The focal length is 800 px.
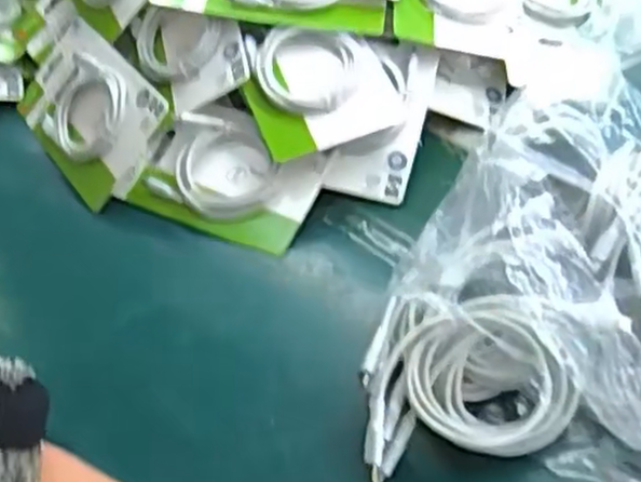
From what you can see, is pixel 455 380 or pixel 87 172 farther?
pixel 87 172

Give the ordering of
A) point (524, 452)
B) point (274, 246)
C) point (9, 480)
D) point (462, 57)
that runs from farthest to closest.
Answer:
point (462, 57) > point (274, 246) > point (524, 452) > point (9, 480)

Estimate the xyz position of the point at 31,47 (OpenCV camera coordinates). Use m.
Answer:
(-0.270, -0.181, 0.722)

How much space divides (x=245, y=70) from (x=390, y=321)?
0.24 m

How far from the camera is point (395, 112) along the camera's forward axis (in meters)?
0.59

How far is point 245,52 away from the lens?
1.996 ft

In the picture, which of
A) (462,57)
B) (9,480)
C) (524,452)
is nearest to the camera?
(9,480)

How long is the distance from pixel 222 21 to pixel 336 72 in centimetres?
9.9

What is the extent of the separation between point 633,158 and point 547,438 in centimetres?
18.3

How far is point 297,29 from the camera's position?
60.9 centimetres

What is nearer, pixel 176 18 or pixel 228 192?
pixel 228 192

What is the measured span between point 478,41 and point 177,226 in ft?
0.88

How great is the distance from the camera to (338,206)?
589 mm

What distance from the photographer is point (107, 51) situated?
643 mm

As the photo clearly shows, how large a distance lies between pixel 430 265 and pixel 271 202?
0.14 metres

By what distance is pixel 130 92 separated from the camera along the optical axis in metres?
0.62

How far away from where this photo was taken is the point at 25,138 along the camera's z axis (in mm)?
653

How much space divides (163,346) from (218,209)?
0.378 feet

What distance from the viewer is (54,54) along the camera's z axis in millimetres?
696

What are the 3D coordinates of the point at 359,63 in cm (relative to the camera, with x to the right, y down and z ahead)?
(2.8, -13.3, 60.1)

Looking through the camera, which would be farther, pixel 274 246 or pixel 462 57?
pixel 462 57

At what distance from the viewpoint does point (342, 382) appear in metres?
0.48

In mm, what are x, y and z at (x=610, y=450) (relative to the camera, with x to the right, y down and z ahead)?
(149, 108, 437)
